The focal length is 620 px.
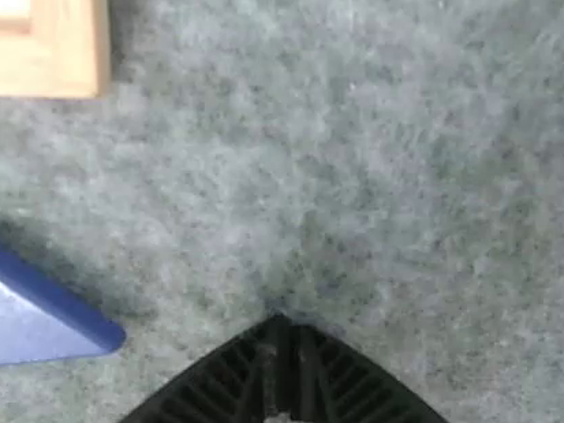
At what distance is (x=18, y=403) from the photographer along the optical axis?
13.2 centimetres

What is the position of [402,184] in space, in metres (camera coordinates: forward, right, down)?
(0.118, 0.023, -0.005)

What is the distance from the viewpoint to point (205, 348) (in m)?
0.128

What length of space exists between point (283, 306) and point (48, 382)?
0.169ft

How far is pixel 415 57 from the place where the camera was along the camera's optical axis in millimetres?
112

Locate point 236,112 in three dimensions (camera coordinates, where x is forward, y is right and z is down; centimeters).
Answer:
(11.5, -0.8, -1.8)

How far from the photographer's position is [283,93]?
11.4cm

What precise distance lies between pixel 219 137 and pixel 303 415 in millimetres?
54

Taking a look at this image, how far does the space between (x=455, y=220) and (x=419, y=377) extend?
0.035m

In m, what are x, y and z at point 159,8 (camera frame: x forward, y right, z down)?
(0.111, -0.021, -0.035)

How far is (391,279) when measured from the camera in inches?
4.83

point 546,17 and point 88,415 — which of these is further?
point 88,415

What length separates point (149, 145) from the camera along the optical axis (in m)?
0.117

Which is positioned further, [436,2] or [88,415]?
[88,415]

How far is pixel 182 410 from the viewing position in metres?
0.099

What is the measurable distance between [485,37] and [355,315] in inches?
2.31

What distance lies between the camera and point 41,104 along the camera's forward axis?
116mm

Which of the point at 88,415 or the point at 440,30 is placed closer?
the point at 440,30

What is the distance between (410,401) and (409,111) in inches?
2.05

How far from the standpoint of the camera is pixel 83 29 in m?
0.103
